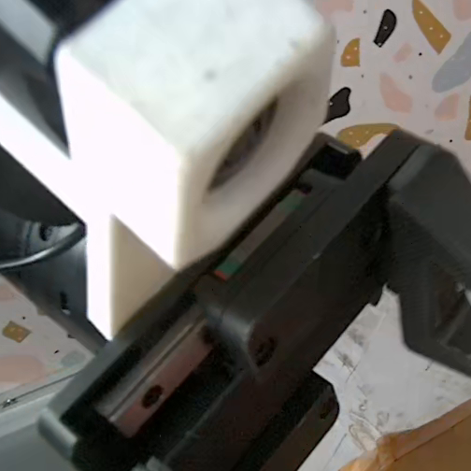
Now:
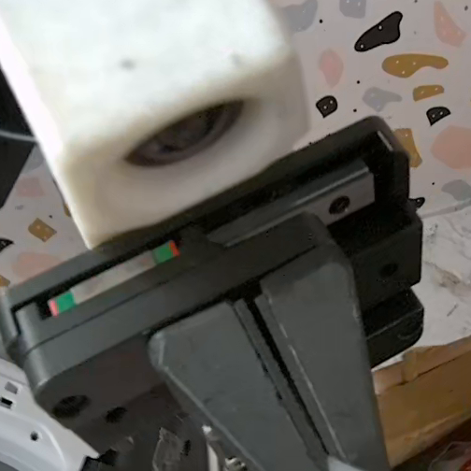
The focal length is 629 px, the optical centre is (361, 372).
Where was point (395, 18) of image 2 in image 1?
[344, 93]
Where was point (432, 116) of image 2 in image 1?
hidden
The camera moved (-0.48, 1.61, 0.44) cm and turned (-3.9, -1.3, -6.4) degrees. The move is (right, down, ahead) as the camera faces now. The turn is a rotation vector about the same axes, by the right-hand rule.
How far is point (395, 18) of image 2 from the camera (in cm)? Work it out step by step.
Same point in image 1: (344, 93)
Lens distortion: small, but non-square pixels can throw off triangulation
Estimated depth ~ 58.5 cm
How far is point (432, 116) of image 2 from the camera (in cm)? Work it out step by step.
Same point in image 1: hidden, so can't triangulate
Estimated depth ~ 67.0 cm
